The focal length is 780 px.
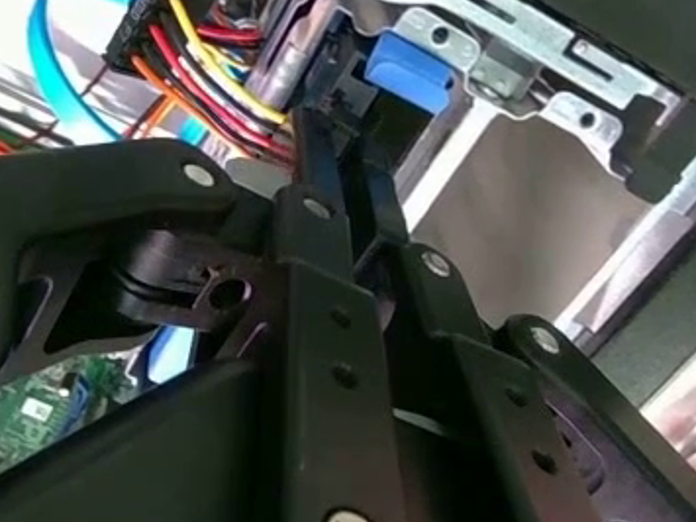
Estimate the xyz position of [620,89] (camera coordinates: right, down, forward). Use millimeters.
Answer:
(50, -32, 146)

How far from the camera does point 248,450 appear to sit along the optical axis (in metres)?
0.078

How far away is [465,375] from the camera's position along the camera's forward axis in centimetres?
9.8

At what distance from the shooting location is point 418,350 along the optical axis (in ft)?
0.361

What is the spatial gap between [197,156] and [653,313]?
0.341ft

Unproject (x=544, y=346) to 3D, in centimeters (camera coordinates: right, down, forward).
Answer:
(3.0, 1.3, 12.2)

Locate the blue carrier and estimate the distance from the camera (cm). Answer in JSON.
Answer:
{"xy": [404, 77], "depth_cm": 14.9}

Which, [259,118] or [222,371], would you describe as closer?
[222,371]

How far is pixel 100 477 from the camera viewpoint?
0.067 meters

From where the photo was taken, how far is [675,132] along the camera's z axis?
0.153 metres

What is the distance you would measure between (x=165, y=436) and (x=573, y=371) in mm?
67

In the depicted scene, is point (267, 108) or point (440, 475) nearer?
point (440, 475)

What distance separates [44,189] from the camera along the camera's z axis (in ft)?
0.295

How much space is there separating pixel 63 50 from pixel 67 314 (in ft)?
0.738

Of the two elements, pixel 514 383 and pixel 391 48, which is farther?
pixel 391 48

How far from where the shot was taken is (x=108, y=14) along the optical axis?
11.37 inches

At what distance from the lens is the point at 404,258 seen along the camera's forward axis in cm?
12.8
